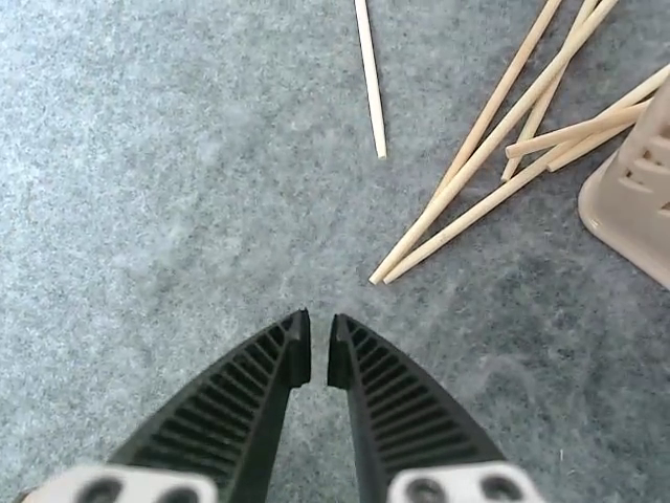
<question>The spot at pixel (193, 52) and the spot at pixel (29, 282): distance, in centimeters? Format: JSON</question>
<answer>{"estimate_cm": 16.8}</answer>
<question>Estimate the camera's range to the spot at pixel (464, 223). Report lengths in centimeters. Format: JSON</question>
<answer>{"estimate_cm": 21.9}</answer>
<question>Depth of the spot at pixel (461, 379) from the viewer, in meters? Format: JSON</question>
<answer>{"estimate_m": 0.204}</answer>
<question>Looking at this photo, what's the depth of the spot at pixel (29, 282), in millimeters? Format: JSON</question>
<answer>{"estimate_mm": 275}</answer>
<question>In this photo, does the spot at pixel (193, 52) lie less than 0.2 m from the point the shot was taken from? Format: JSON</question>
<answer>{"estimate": false}</answer>
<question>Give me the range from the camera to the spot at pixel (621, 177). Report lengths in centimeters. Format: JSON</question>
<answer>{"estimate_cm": 16.8}</answer>
